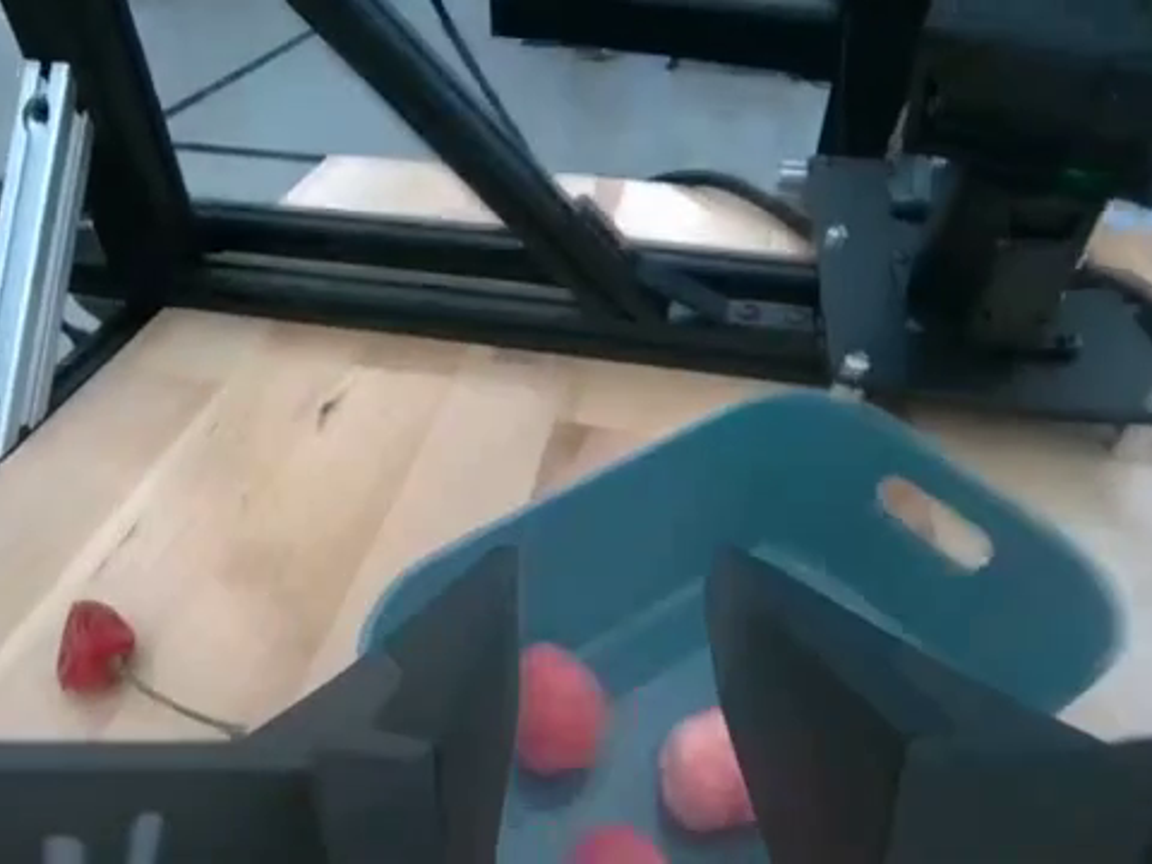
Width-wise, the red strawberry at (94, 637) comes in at 0.8 in.
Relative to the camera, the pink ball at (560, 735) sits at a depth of 7.5 in.
